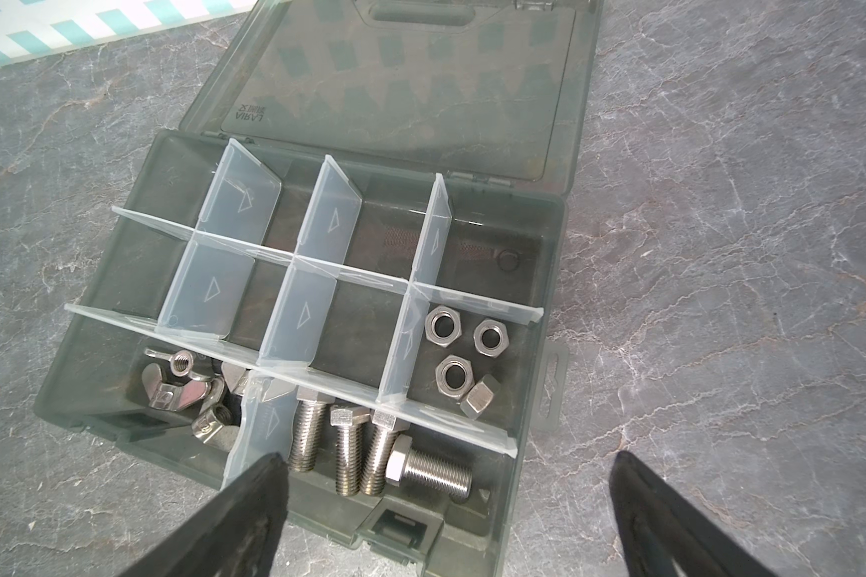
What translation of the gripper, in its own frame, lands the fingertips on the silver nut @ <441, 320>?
0.2 centimeters left / 3.5 centimeters down / 13.3 centimeters forward.

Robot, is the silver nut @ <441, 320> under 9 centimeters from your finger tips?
No.

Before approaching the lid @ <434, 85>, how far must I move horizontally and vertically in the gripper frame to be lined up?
0.7 centimeters left / 10.1 centimeters up.

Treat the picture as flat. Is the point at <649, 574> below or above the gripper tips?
Below.

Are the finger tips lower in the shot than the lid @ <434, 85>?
Yes.

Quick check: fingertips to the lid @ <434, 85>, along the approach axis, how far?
Approximately 25.6 centimeters.

